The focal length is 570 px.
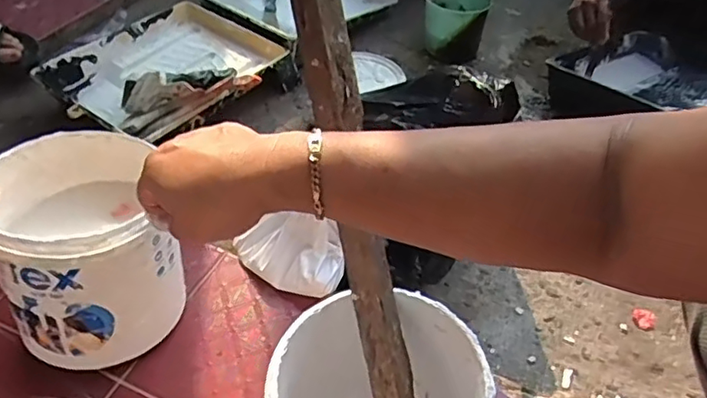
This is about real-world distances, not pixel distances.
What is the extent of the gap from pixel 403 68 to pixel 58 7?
718mm

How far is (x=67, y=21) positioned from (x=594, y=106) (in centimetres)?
104.6

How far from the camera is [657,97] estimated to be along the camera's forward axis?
98.4 cm

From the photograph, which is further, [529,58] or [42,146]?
[529,58]

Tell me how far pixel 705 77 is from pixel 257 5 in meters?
0.88

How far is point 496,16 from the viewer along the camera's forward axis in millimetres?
1258

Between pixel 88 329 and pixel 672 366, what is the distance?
0.68 meters

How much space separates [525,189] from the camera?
1.053ft

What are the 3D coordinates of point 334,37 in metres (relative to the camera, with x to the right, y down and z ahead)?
(-0.015, -0.133, 0.468)

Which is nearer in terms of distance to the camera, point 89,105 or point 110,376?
point 110,376

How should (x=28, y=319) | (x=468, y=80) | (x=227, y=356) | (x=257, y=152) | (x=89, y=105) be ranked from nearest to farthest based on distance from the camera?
(x=257, y=152), (x=28, y=319), (x=227, y=356), (x=468, y=80), (x=89, y=105)

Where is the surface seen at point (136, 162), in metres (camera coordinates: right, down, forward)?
(-0.243, -0.042, 0.667)

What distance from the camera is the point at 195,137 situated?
0.38 metres

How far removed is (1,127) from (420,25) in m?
0.78

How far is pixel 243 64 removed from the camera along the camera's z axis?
3.472 ft

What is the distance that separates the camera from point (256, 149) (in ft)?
1.15

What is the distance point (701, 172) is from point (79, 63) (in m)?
1.03

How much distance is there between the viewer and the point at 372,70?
1105 mm

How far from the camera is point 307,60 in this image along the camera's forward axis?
1.565ft

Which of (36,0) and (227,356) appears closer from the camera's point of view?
(227,356)

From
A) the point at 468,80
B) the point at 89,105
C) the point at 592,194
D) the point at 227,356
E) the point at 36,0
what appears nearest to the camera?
the point at 592,194

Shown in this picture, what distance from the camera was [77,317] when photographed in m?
0.59

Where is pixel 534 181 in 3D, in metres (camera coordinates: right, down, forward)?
(0.103, -0.010, 0.318)
